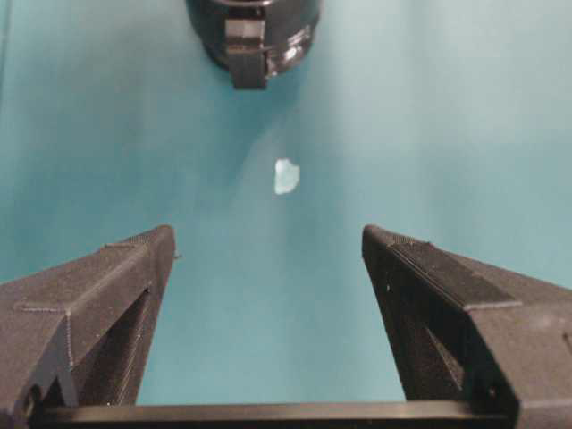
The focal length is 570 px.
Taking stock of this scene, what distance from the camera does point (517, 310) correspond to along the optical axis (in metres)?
0.095

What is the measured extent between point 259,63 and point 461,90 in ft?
0.380

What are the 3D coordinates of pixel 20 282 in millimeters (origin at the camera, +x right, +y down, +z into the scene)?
(-49, 14, 109)

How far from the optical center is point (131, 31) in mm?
320

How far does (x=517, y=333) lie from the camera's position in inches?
3.57

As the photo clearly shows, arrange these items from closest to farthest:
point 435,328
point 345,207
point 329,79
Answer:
point 435,328, point 345,207, point 329,79

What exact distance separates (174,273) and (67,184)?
0.246 feet

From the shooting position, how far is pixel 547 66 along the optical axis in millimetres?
303

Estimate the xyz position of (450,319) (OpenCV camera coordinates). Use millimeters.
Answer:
(33, 20, 106)

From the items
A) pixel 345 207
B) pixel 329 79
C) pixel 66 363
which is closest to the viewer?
pixel 66 363

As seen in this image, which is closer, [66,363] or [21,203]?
[66,363]

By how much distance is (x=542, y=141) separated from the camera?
290mm

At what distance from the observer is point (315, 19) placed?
29.0cm

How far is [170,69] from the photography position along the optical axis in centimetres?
31.2

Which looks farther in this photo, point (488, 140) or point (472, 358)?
point (488, 140)

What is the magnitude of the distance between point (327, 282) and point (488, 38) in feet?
0.532

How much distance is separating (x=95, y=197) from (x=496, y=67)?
0.222 metres

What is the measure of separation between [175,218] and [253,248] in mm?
42

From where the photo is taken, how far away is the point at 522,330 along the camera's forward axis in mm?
91

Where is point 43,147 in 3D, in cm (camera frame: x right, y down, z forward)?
(-12.3, -3.4, 30.0)

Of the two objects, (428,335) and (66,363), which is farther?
(428,335)

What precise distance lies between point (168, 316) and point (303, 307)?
6.4cm

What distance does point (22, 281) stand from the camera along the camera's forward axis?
0.111 meters
